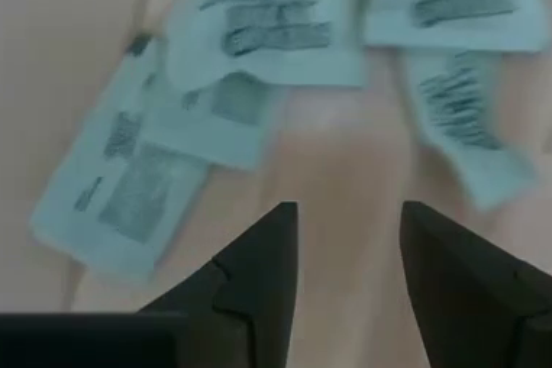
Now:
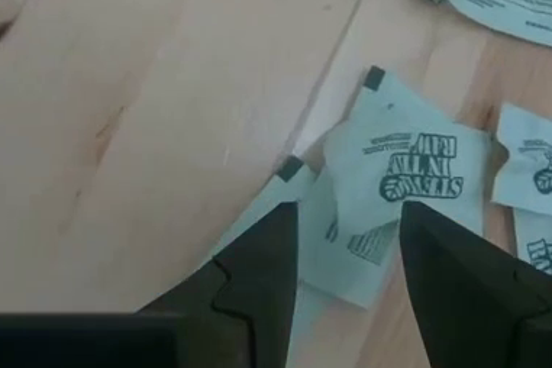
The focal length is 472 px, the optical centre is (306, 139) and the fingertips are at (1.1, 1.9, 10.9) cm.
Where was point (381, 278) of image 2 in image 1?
[258, 139]
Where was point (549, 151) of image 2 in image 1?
out of view
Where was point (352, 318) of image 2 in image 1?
[239, 182]
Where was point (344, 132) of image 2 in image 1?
out of view
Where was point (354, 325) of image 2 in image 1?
[242, 190]
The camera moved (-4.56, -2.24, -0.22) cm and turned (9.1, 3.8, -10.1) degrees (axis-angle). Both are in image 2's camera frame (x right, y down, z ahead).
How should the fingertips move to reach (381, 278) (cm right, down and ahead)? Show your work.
Match in image 1: (258, 139)
Lens distortion: small
Corrected for the turn = (258, 139) rotated by (-9.1, -3.8, 10.1) degrees = (220, 203)
Disparity in x = 220 − 381 = -161 px
Pixels from centre = 220 − 306 = -86 px
Depth = (focal length × move right − pixels from centre × move ahead) ÷ disparity = (472 × (-4.56) − (-86) × (-0.22)) ÷ (-161) = (-2152.32 − 18.92) ÷ (-161) = -2171.24 ÷ (-161) = 13.5 cm
Right of the camera = (x − centre x) × depth ÷ focal length = (381 − 306) × 13.5 ÷ 472 = 2.1 cm
Down from the camera = (y − centre y) × depth ÷ focal length = (278 − 139) × 13.5 ÷ 472 = 4.0 cm
From the fingertips = (right, down, depth) − fingertips = (2.1, 4.0, 13.5) − (1.1, 1.9, 10.9) = (1.0, 2.1, 2.6) cm
Between the fingers? no
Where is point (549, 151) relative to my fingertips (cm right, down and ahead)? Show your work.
Match in image 1: out of view, so can't triangulate
Estimated depth ≈ 15.0 cm
Right of the camera = (x − centre x) × depth ÷ focal length = (549 − 306) × 15.0 ÷ 472 = 7.7 cm
Down from the camera = (y − centre y) × depth ÷ focal length = (151 − 139) × 15.0 ÷ 472 = 0.4 cm
From the fingertips = (right, down, depth) − fingertips = (7.7, 0.4, 15.0) − (1.1, 1.9, 10.9) = (6.6, -1.5, 4.1) cm
Between the fingers? no
